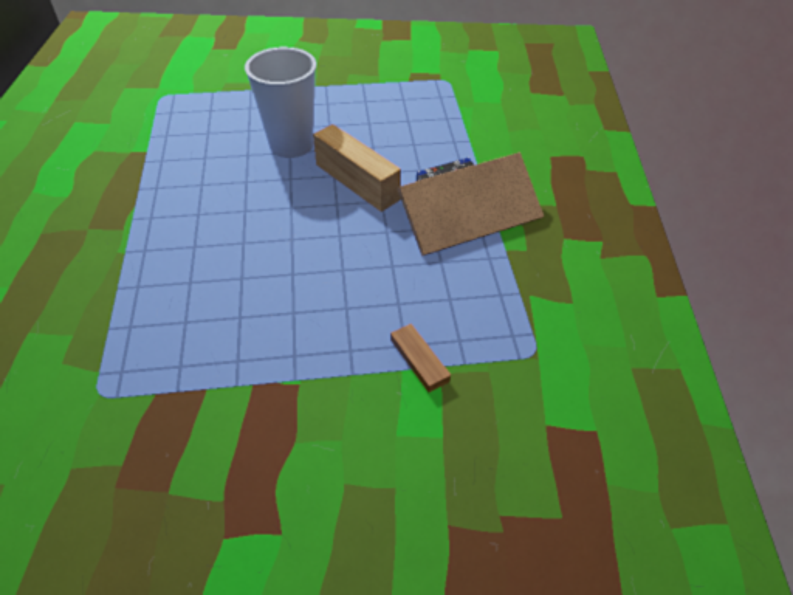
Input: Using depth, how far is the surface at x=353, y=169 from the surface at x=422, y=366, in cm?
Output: 25 cm
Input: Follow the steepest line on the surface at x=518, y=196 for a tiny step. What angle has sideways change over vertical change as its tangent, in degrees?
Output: 56°
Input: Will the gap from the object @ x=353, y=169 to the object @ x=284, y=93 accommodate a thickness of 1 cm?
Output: yes
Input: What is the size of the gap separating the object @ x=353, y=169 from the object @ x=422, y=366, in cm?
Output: 16 cm
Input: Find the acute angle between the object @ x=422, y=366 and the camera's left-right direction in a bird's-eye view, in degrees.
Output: 59°
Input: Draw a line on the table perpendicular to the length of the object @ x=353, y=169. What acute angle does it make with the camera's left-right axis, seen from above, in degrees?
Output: 44°
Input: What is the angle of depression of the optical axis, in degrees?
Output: 49°
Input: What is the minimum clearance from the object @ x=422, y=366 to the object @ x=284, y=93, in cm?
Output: 29 cm
